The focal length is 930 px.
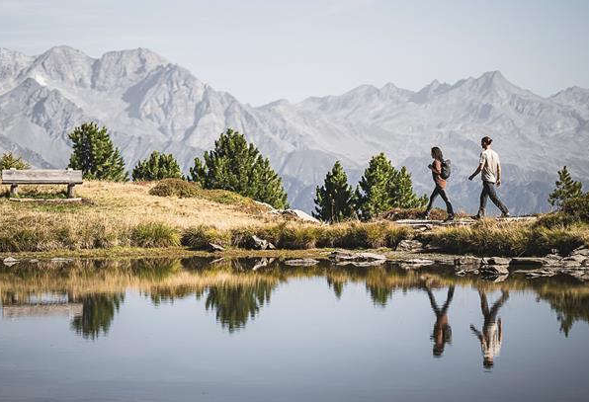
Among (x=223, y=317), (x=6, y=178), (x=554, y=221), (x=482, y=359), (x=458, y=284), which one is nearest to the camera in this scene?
(x=482, y=359)

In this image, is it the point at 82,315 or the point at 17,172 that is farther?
the point at 17,172

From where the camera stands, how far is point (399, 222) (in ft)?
120

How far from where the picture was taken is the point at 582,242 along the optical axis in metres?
28.4

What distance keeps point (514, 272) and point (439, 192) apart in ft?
32.4

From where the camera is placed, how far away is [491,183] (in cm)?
3232

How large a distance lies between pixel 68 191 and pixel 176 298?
24.4 metres

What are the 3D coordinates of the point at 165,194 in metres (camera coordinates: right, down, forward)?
(-7.07, -0.38, 51.05)

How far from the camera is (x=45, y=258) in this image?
99.4 ft

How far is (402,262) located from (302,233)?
6100 mm

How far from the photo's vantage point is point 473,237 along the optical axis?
31.0m

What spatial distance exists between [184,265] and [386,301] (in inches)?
398

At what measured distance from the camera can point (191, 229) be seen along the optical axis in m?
35.2

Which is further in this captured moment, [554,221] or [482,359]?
[554,221]

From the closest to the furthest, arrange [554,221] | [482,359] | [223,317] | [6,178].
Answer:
[482,359], [223,317], [554,221], [6,178]

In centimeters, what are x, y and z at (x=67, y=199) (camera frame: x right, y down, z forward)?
(-1055, -9, 4336)

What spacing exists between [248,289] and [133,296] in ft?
9.40

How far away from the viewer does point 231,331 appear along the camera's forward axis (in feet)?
55.7

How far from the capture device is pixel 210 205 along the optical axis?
48.6 metres

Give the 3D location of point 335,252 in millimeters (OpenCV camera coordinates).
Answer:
(1401, 1755, 31780)

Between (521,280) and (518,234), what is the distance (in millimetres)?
5900

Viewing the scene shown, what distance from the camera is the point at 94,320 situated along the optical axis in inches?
718

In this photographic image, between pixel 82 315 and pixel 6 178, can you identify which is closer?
pixel 82 315
